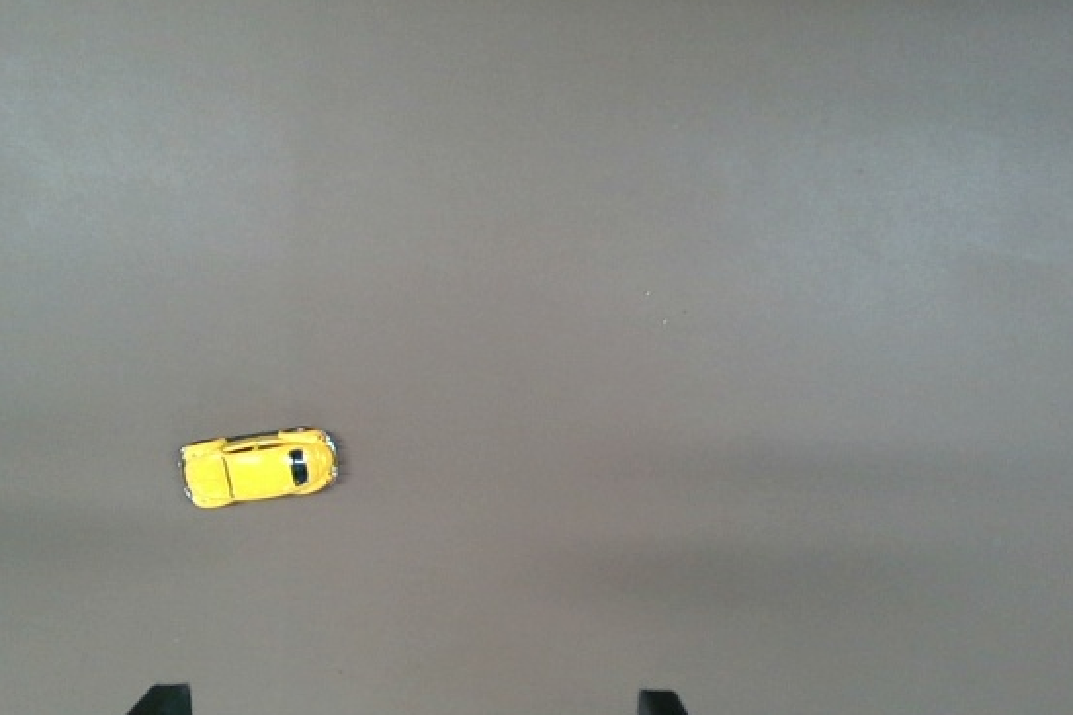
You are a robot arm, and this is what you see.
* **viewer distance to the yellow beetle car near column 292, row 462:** 51.5 centimeters.
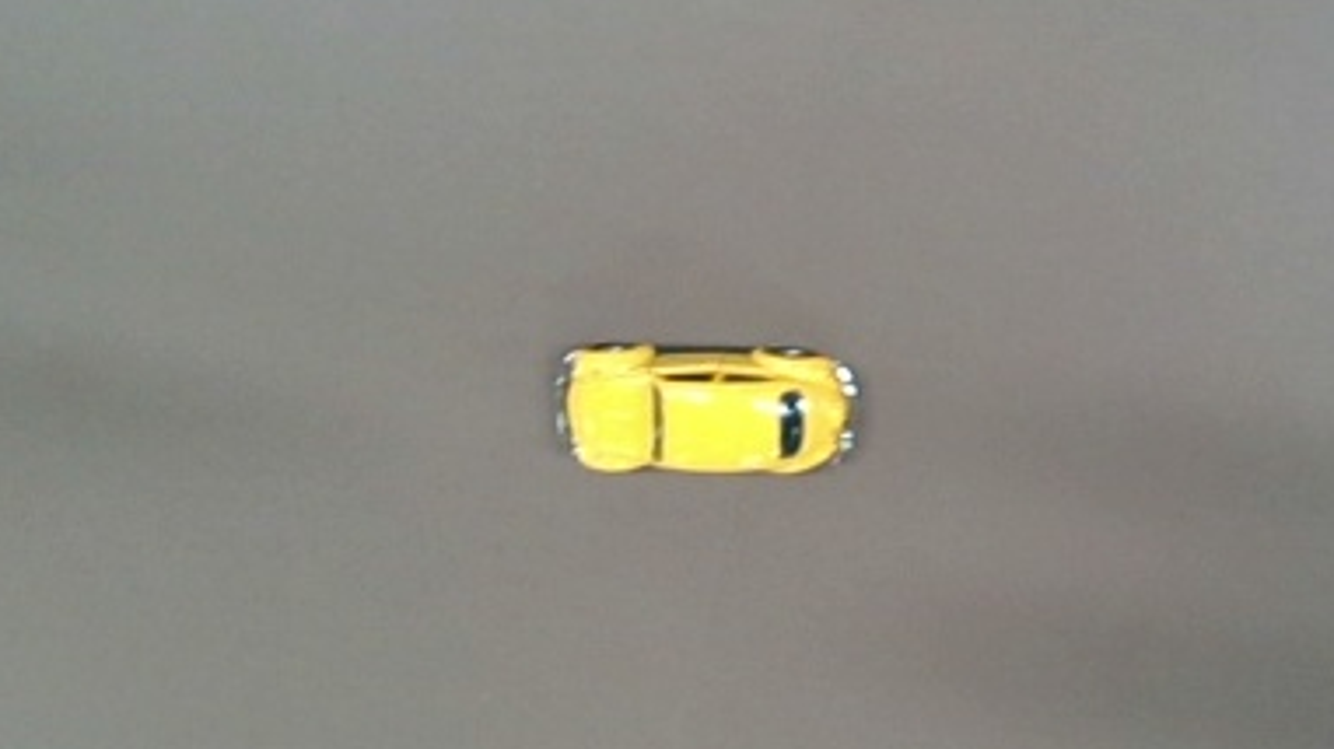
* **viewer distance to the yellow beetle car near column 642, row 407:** 50.2 centimeters.
